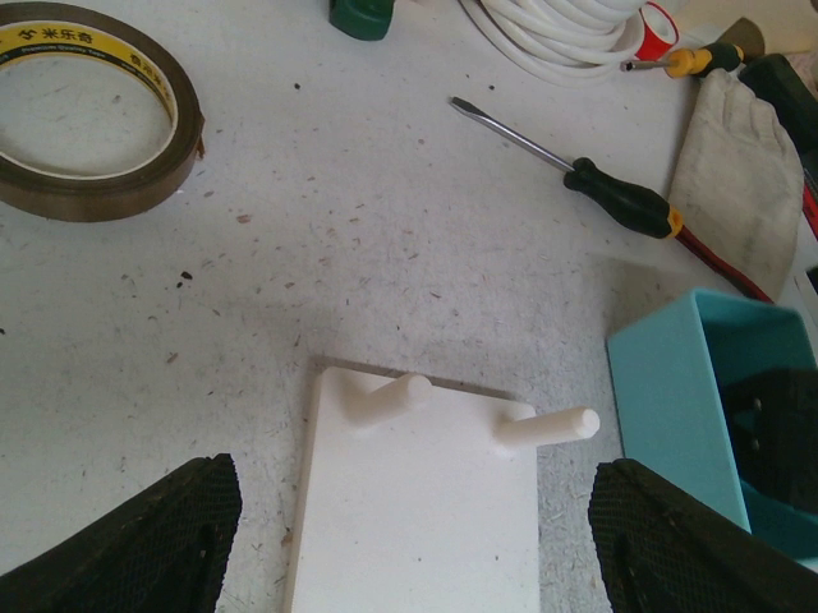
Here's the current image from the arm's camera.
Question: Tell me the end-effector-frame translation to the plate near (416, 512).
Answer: left: 0.2 cm, down: 10.5 cm, forward: 9.0 cm

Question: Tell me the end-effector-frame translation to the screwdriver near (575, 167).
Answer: right: 11.0 cm, up: 1.1 cm, forward: 29.7 cm

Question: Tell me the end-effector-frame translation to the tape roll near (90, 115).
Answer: left: 15.5 cm, up: 5.5 cm, forward: 17.3 cm

